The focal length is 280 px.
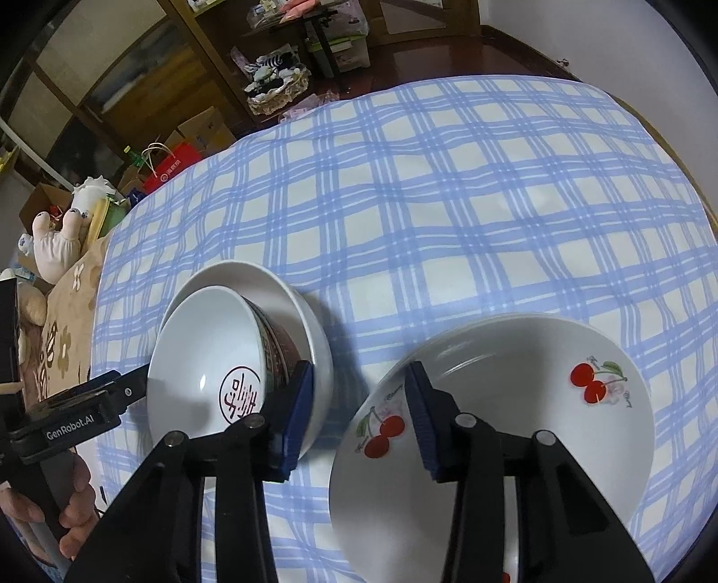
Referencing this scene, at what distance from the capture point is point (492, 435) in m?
0.07

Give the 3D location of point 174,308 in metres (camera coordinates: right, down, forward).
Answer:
(-0.124, 0.007, 0.157)

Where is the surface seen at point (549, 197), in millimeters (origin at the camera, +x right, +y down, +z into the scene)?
(151, -79, 169)

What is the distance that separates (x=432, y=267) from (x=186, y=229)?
0.28m

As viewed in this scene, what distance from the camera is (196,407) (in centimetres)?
15.3

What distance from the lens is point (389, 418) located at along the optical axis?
0.437 feet

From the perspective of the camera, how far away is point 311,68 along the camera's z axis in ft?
3.24

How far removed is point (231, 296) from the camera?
13.3cm

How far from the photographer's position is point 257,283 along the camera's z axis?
0.15 m

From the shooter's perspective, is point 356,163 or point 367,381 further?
point 356,163

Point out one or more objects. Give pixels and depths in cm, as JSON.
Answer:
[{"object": "paper bag", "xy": [168, 166], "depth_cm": 70.4}, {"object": "basket", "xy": [278, 90], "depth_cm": 82.6}, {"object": "wider bowl", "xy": [310, 323], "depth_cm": 13.1}, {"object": "cherry plate", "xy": [515, 403], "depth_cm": 12.8}]

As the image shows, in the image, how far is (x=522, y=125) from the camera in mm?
195

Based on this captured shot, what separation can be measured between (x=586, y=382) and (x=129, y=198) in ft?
3.91

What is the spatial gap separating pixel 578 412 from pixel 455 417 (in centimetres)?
10.6

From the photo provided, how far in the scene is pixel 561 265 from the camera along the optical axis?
150 millimetres

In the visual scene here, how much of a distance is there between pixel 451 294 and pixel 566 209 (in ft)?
0.41

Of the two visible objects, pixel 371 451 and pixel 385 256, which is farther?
pixel 385 256

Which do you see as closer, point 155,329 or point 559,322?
point 559,322
